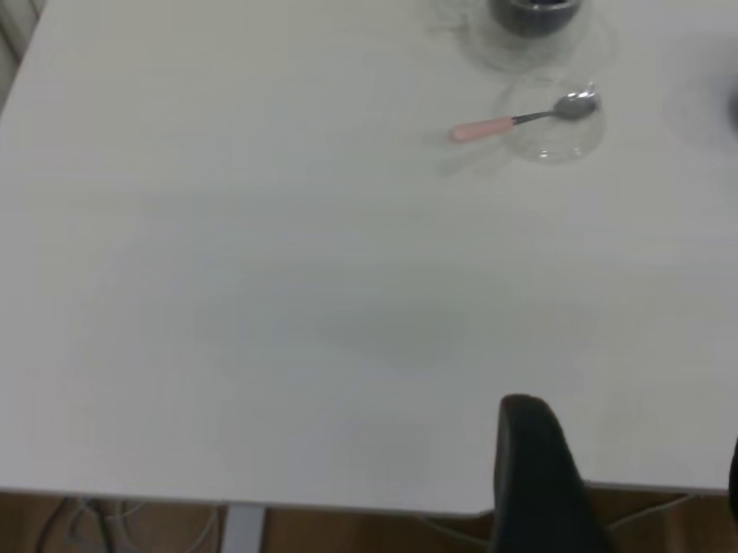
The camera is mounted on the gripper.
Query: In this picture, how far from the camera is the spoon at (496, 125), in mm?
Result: About 582mm
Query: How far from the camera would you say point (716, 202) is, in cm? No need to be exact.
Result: About 55cm
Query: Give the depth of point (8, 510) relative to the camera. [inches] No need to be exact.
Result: About 41in
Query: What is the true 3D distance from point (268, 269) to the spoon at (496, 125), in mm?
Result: About 224mm
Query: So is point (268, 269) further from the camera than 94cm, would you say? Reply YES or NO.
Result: NO
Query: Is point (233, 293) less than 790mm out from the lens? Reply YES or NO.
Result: YES
